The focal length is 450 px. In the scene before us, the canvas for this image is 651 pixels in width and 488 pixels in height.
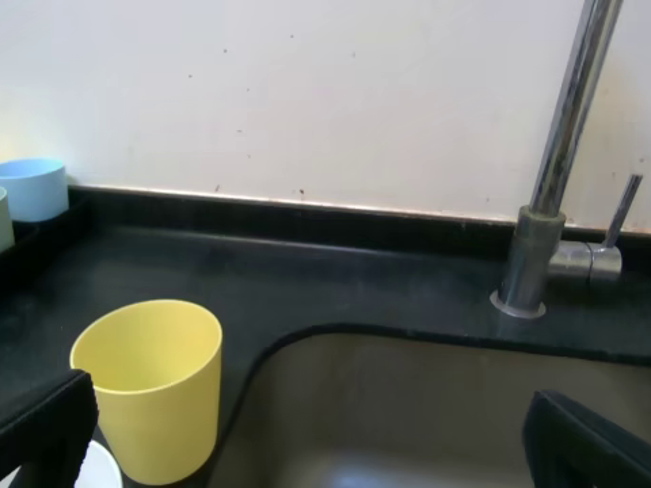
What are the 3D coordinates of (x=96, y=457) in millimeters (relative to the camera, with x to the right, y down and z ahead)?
(-133, 125, 251)

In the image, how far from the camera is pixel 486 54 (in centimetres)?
42.0

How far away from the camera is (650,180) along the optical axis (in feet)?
1.487

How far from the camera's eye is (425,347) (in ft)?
1.236

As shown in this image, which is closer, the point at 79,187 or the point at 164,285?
the point at 164,285

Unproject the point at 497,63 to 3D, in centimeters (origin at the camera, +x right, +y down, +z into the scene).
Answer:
(16.0, -17.0, 42.2)

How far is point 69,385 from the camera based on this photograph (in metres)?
0.087

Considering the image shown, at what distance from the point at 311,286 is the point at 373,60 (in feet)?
0.747

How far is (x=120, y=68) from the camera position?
465mm

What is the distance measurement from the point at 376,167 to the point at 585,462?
419 millimetres

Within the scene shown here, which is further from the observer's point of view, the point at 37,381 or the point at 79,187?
the point at 79,187

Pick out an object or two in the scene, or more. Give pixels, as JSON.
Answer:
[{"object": "yellow cup", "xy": [151, 387]}]

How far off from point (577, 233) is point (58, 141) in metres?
0.588

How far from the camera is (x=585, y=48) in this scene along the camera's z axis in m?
0.313

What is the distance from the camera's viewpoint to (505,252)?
482 millimetres

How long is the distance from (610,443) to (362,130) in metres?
0.419

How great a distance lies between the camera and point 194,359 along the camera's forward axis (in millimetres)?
265

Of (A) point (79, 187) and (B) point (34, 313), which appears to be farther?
(A) point (79, 187)
